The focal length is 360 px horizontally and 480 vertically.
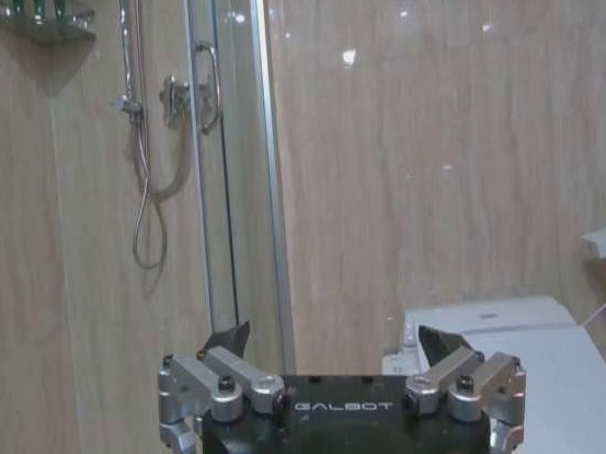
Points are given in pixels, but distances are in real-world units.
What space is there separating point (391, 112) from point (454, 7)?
12.27 inches

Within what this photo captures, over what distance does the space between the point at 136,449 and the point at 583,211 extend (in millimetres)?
1639

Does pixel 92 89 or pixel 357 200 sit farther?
pixel 92 89

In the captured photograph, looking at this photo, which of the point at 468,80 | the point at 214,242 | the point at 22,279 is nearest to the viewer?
the point at 214,242

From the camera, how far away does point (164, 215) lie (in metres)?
1.285

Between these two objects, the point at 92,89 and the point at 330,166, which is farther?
the point at 92,89

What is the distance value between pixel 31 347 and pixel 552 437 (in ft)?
4.894

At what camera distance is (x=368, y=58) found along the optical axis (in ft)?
3.748

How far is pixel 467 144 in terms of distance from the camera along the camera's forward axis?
1.097 m

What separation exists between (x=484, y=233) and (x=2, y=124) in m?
1.566

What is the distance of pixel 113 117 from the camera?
130.7 centimetres

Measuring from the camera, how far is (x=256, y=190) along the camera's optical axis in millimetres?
1188

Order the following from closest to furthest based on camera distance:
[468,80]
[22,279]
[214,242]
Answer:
[214,242] → [468,80] → [22,279]

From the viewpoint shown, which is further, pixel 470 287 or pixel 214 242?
pixel 470 287

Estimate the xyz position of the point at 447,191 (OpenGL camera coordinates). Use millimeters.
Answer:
(462, 85, -1113)

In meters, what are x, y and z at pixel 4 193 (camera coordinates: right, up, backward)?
(-0.954, 0.081, -1.188)

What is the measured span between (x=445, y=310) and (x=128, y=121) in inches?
45.62

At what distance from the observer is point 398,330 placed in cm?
116.0

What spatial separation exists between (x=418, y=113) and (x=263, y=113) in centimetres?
50.2

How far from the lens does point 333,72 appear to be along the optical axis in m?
1.164

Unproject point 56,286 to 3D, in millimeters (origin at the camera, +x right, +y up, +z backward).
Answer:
(-892, -163, -1335)

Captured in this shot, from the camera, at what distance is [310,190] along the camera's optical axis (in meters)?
1.195

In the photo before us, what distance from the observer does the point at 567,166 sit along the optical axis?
3.425ft
